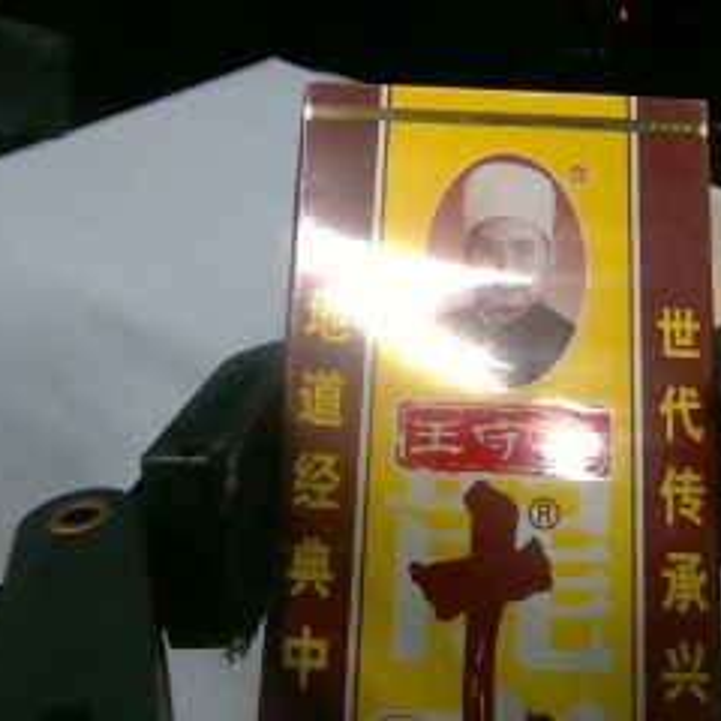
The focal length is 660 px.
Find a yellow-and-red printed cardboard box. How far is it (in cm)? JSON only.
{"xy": [500, 518], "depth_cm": 8.3}
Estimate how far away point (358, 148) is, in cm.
9.0
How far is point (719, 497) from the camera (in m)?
0.08
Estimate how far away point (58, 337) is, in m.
0.36
